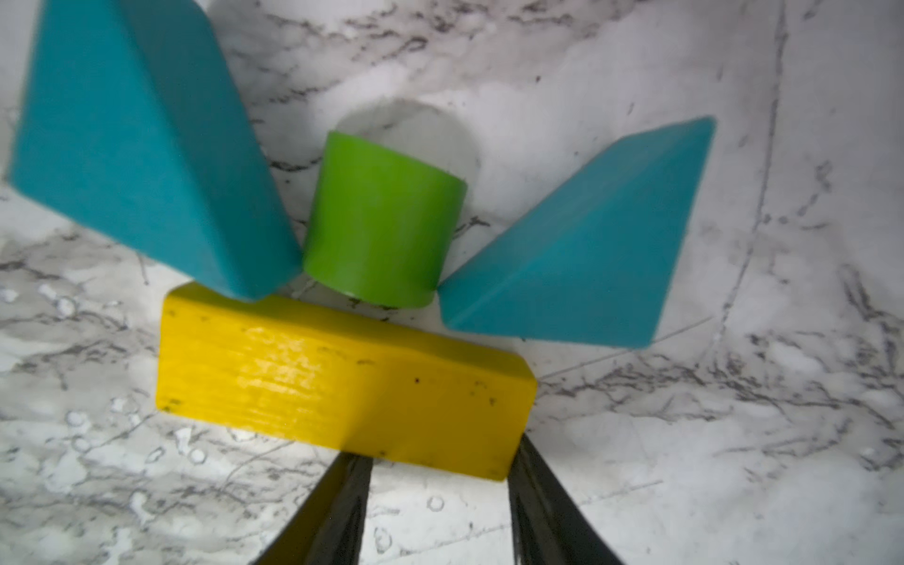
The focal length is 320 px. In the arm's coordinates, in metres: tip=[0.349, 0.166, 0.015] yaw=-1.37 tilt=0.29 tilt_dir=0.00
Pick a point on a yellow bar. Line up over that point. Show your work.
Yellow bar: pixel (333, 382)
Spot straight below the gripper: (443, 456)
Offset right in the image ≈ -0.028 m
Offset up in the image ≈ 0.028 m
Image right, in the arm's axes = (cos(yaw), sin(yaw)) = (cos(-1.37), sin(-1.37)) = (0.199, -0.980)
Image up, in the arm's axes = (-sin(yaw), cos(yaw)) = (0.980, 0.199)
Move = offset right × image right + offset up × image up = -0.028 × (0.199, -0.980) + 0.028 × (0.980, 0.199) = (0.022, 0.033) m
Goal = tip + move = (0.349, 0.166) + (0.022, 0.033) = (0.371, 0.199) m
Distance to move = √(0.022² + 0.033²) = 0.040 m
Lined up before the move (within 0.02 m)? 0.040 ≥ 0.02, so no
